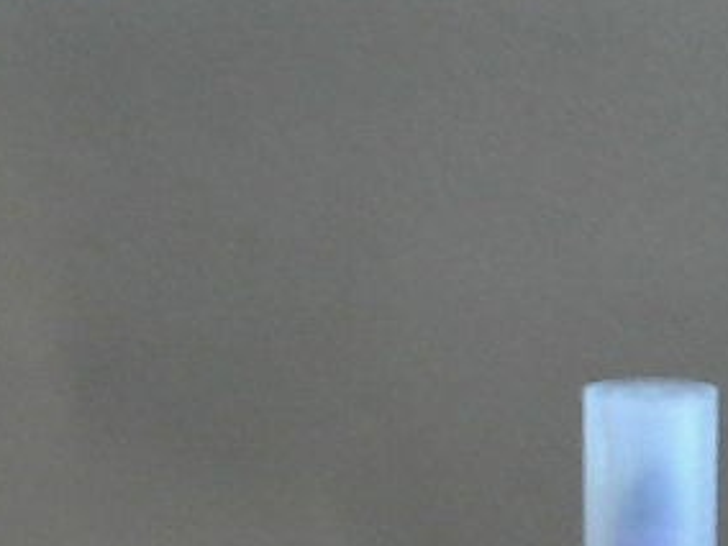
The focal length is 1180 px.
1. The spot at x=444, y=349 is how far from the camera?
0.24 m
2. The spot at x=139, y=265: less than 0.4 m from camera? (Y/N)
Y
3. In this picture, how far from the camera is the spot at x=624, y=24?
0.24 m
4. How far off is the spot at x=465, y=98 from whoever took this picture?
0.25 m
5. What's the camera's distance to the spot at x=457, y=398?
0.24 m
